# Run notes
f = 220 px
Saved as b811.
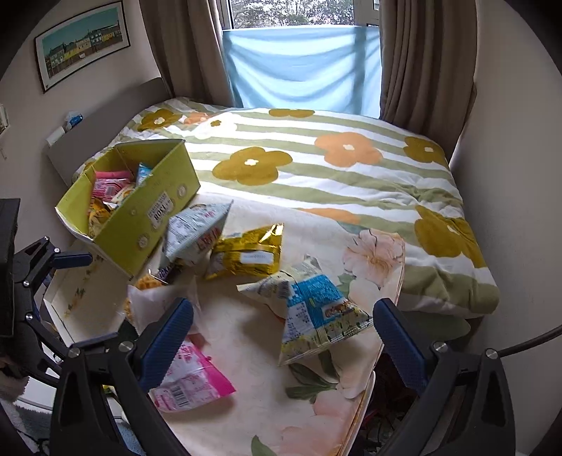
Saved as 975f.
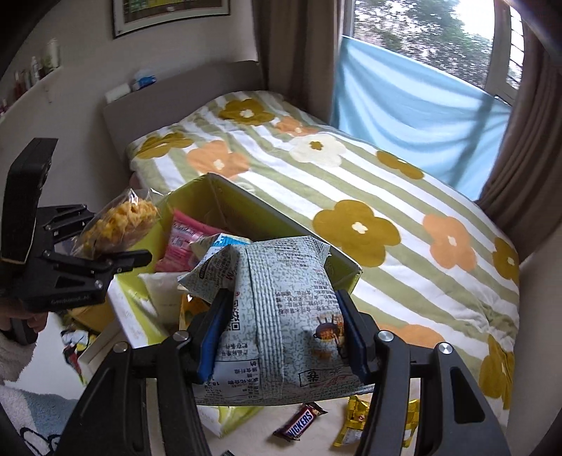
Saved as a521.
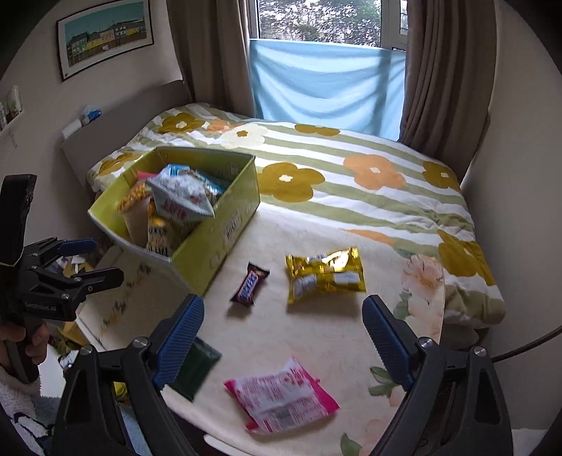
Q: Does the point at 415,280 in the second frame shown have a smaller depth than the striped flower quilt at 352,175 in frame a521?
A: Yep.
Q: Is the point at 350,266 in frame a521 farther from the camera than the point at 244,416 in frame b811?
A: Yep.
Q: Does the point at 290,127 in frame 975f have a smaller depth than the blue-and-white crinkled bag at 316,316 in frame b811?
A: Nope.
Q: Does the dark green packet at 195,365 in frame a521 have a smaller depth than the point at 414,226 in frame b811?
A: Yep.
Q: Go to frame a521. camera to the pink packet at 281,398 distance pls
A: 219 mm.
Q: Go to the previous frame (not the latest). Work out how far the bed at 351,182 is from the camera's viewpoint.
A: 836 mm.
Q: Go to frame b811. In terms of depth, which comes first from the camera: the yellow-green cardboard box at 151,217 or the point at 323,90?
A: The yellow-green cardboard box at 151,217.
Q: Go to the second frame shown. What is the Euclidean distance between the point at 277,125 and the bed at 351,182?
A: 568 mm.
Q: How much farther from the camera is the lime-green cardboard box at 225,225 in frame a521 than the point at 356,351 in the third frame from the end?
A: 107 mm.
